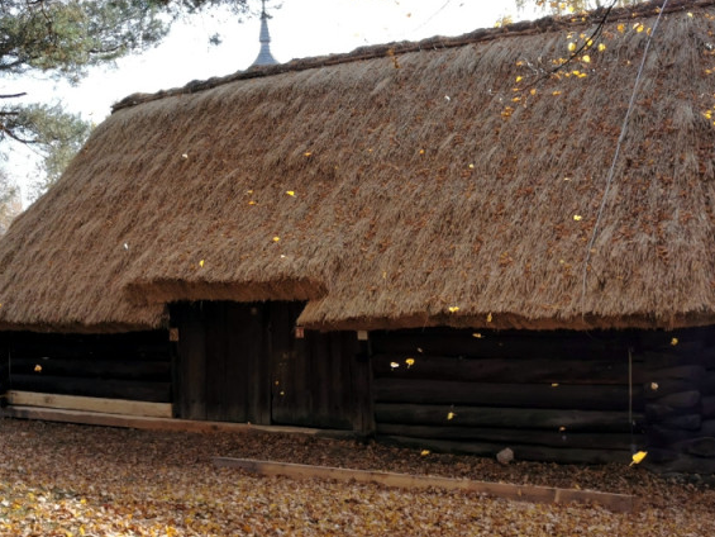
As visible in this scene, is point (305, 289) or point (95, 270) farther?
point (95, 270)

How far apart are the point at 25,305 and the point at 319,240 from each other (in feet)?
17.8

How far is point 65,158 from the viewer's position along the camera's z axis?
23.0 meters

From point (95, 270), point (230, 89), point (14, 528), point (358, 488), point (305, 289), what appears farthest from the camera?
point (230, 89)

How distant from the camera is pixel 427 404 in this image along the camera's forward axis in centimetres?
1109

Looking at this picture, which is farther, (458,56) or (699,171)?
(458,56)

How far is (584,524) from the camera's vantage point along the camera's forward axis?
25.1ft

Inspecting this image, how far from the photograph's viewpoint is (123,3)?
52.8ft

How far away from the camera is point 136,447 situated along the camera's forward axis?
12.3m

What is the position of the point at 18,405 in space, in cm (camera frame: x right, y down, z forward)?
(-609, 247, 1503)

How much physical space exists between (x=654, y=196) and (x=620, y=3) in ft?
21.4

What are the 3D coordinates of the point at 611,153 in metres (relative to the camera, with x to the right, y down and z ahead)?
(3.33, -1.50, 10.98)

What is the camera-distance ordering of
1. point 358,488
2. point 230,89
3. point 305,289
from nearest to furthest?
point 358,488 → point 305,289 → point 230,89

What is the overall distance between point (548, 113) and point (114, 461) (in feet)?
25.3

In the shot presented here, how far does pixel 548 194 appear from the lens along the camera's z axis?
35.7 ft

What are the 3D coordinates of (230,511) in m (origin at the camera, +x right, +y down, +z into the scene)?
(-1.14, 2.18, 7.50)

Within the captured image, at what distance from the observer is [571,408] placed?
1019cm

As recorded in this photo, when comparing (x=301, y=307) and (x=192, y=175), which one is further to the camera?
(x=192, y=175)

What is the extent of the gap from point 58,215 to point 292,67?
5173 millimetres

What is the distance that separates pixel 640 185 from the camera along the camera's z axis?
34.1ft

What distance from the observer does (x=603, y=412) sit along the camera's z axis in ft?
32.9

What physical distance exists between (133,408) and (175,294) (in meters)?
2.51

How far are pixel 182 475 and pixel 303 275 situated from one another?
9.88 feet
